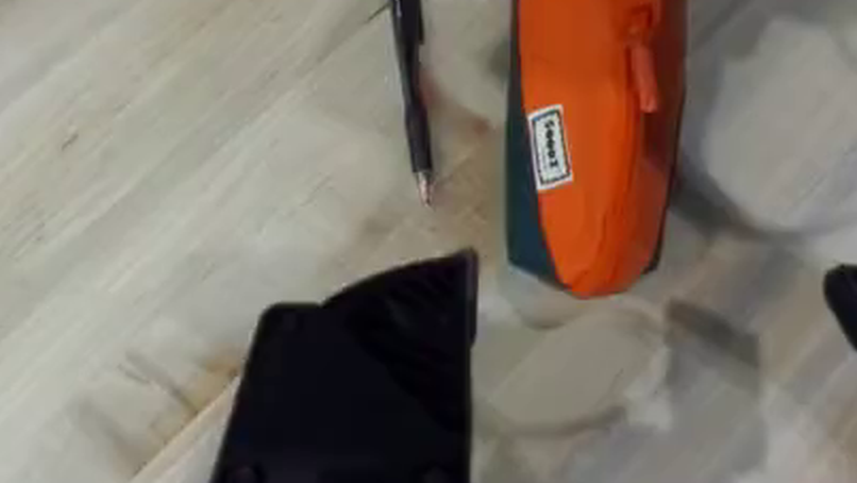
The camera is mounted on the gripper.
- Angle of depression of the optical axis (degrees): 78
